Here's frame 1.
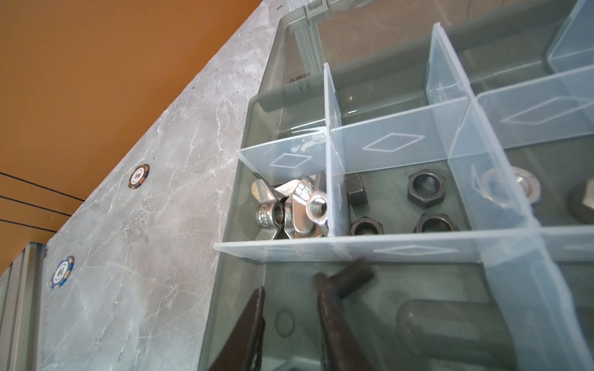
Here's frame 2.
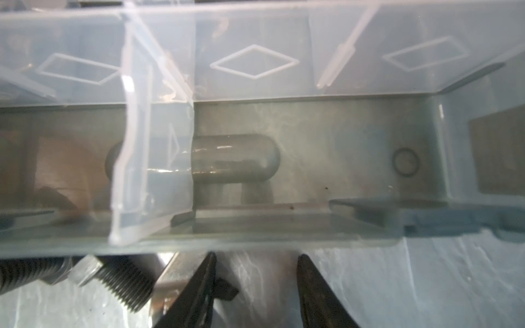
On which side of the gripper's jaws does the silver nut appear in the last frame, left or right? left
